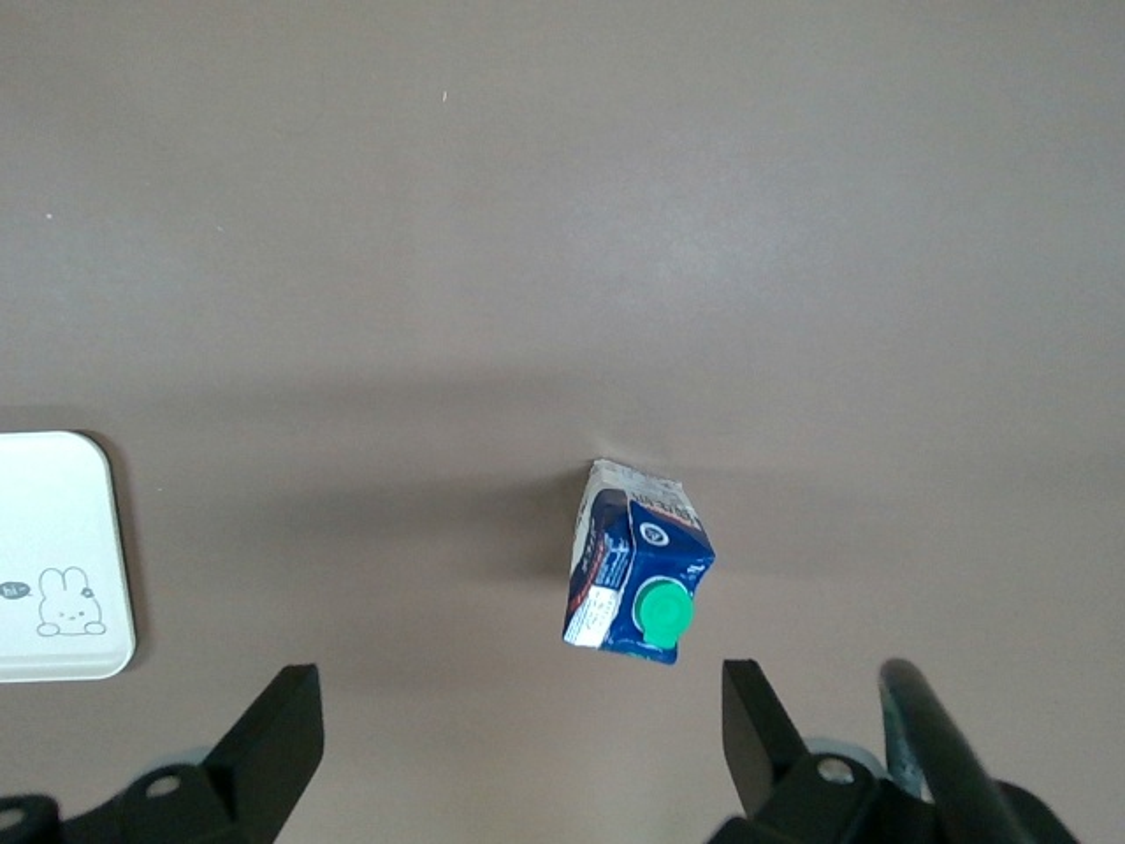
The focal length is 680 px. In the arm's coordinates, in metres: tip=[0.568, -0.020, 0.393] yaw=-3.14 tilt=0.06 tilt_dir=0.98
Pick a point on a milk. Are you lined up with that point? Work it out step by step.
Milk: pixel (635, 584)
Where the gripper would land: (564, 417)
Error right in the image: about 0.043 m
Error up in the image: about -0.064 m
Image right, in the arm's axes = (cos(yaw), sin(yaw)) = (cos(-3.14), sin(-3.14)) = (-1.000, -0.002)
Image up, in the arm's axes = (-sin(yaw), cos(yaw)) = (0.002, -1.000)
Move = error right * image right + error up * image up = 0.043 * (-1.000, -0.002) + (-0.064) * (0.002, -1.000) = (-0.043, 0.064) m
Target = tip + move = (0.568, -0.020) + (-0.043, 0.064) = (0.525, 0.044) m
Distance to move = sqrt((-0.043)^2 + 0.064^2) = 0.077 m
Lined up (within 0.02 m)? 0.077 >= 0.02, so no
